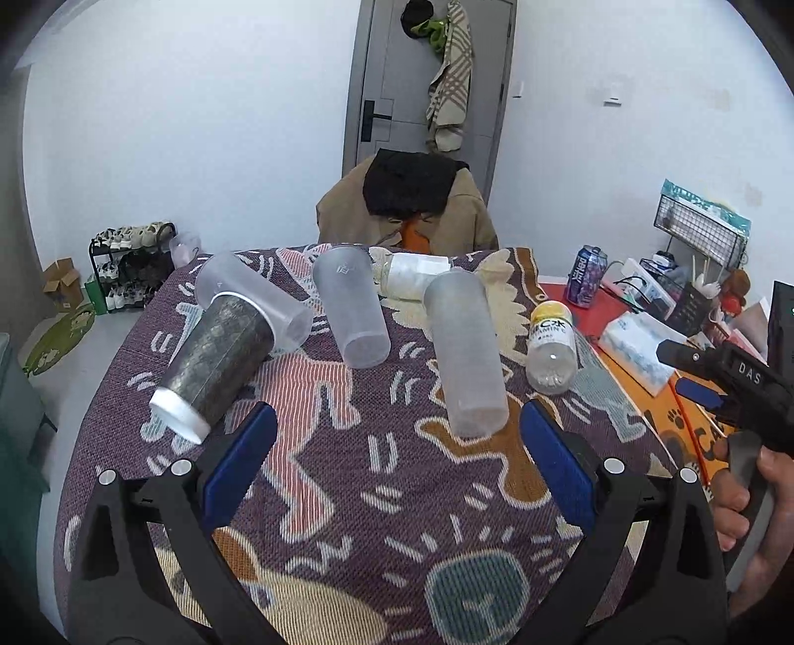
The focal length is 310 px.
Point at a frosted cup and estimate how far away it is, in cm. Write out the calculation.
Location: (343, 269)
Endpoints: (325, 313), (379, 300)
Size in the image = √((379 - 325)² + (313 - 300)²) = 56 px
Real size ≈ 6.8 cm
Depth = focal length · real size / size in the image = 310 · 6.8 / 56 = 37.6 cm
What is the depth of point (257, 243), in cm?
165.3
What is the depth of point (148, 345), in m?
0.291
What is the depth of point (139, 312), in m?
1.435
